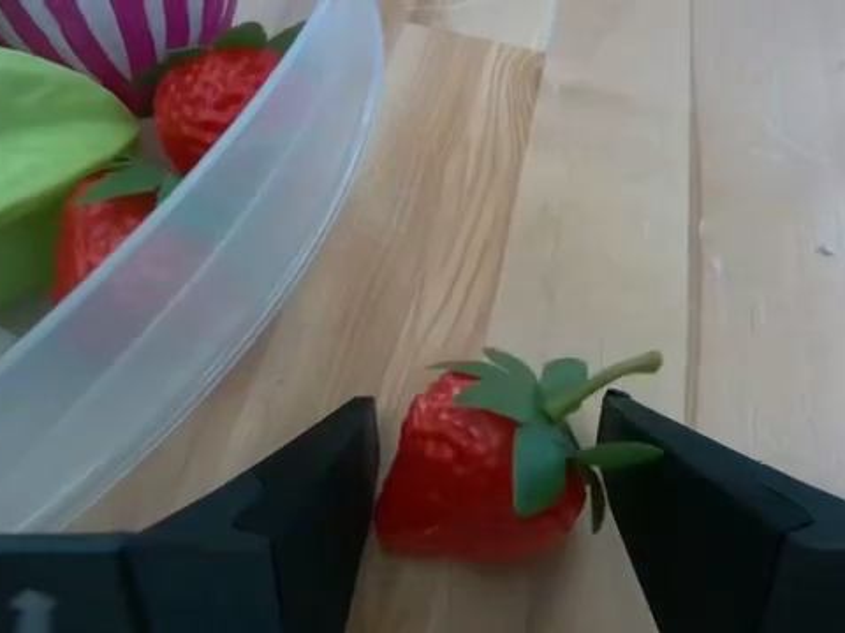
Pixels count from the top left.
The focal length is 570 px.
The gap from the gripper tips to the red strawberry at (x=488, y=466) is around 2 centimeters.
